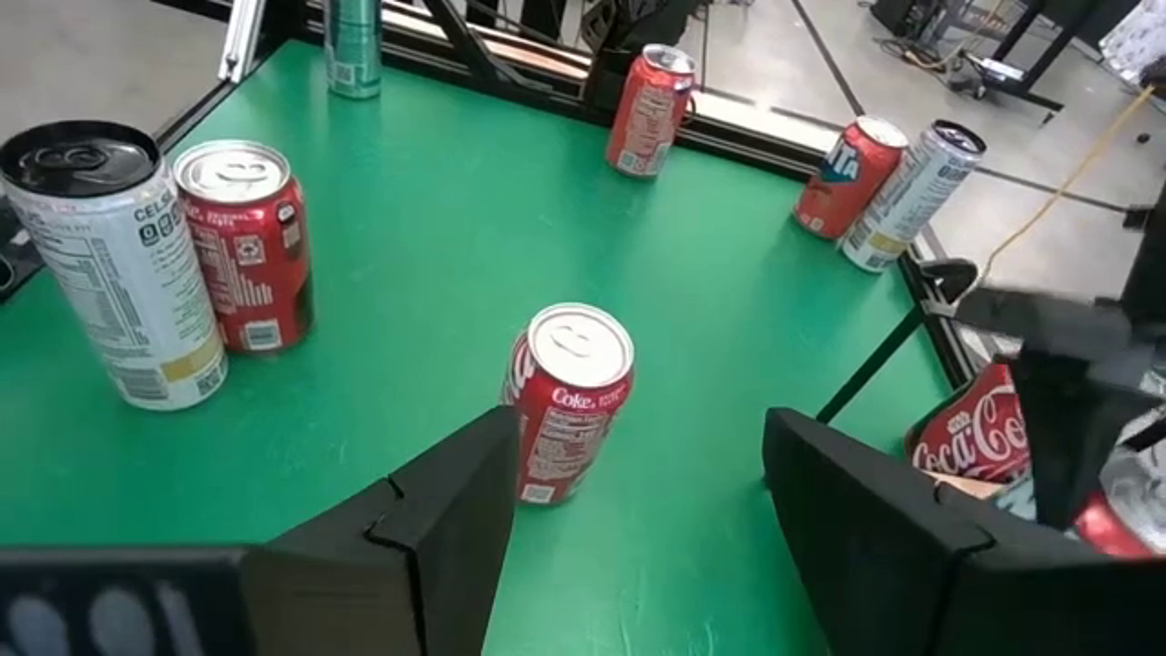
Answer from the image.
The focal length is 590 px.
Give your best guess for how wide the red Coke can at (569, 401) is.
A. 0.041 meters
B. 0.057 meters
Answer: B
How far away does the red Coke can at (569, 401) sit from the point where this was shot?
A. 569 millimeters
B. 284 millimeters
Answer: B
